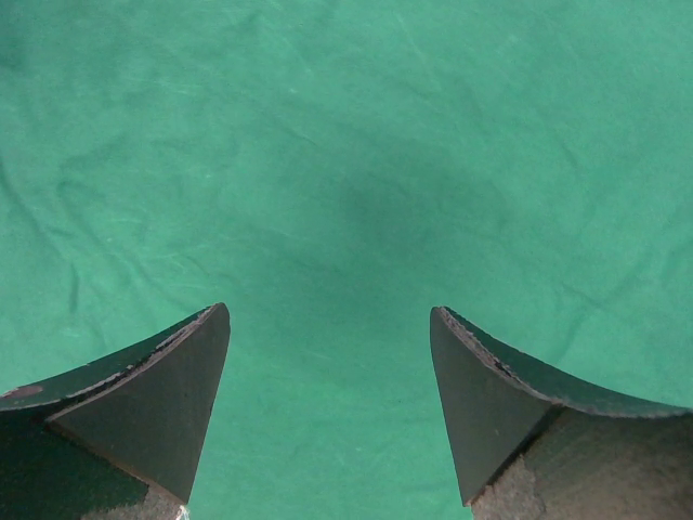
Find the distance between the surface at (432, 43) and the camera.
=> About 9.2 inches.
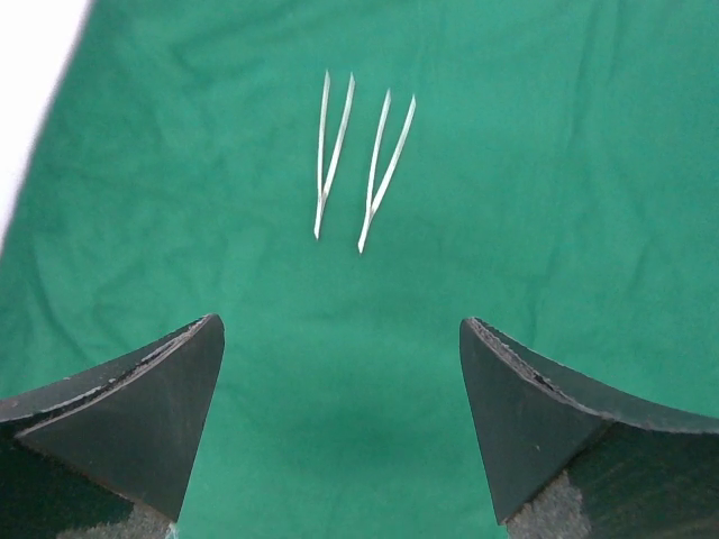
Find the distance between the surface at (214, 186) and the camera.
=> About 13.7 inches.
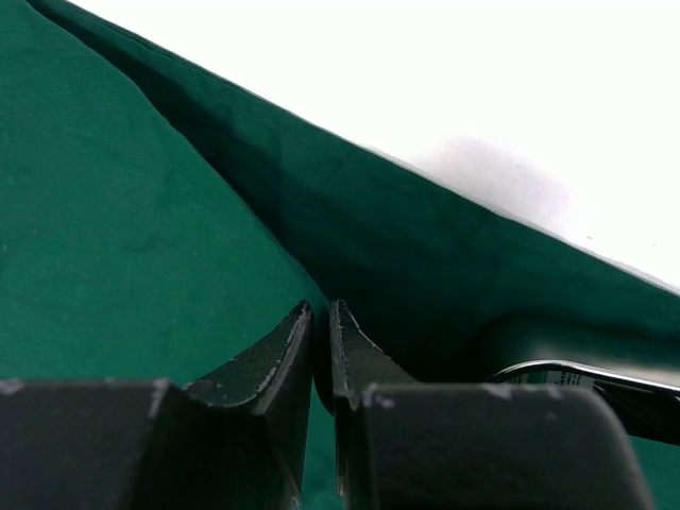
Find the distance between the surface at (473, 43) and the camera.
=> About 6.2 inches.
